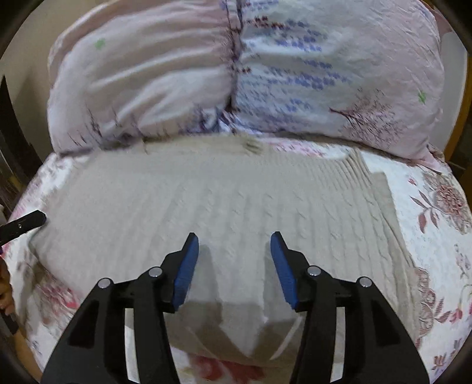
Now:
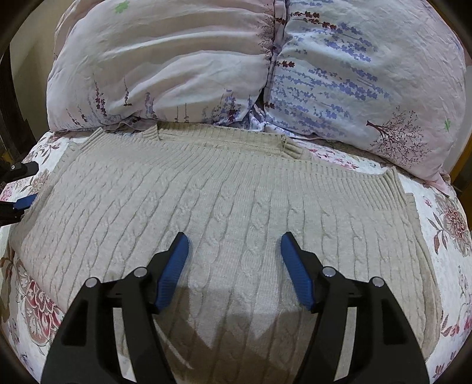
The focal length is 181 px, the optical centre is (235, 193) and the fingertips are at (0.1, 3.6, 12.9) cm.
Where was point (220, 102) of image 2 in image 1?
[189, 114]
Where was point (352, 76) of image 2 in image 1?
[305, 69]
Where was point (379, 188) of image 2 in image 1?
[341, 170]
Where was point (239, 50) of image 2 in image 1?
[201, 65]
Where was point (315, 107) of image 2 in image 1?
[275, 105]
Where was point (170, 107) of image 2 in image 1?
[151, 124]
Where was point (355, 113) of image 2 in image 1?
[315, 103]
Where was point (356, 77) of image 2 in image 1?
[309, 69]
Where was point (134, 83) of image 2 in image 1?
[120, 108]
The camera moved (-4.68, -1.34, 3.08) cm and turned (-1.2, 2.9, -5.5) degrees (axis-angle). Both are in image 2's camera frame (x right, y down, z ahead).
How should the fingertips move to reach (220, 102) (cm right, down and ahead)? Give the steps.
In image 1: (189, 114)
Lens distortion: too large to triangulate
Estimated depth: about 20.0 cm
Right of the camera: about -1.8 cm
Down from the camera: about -11.0 cm
Offset = (right, down, depth) - fingertips = (-1.8, -11.0, 20.0) - (0.1, 3.6, 12.9) = (-1.9, -14.6, 7.1) cm
Between the fingers? no
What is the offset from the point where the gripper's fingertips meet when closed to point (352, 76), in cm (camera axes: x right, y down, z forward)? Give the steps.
In image 1: (305, 69)
Lens distortion: too large to triangulate
Estimated depth: about 15.6 cm
Right of the camera: about 14.6 cm
Down from the camera: about -14.6 cm
Offset = (right, down, depth) - fingertips = (14.6, -14.6, 15.6) - (0.1, 3.6, 12.9) = (14.5, -18.2, 2.7) cm
Between the fingers? no
